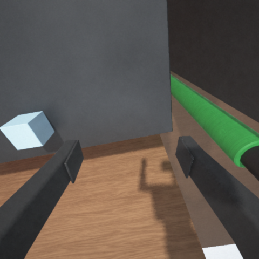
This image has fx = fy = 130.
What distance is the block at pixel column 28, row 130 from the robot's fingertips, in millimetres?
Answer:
196 mm from the fingertips.
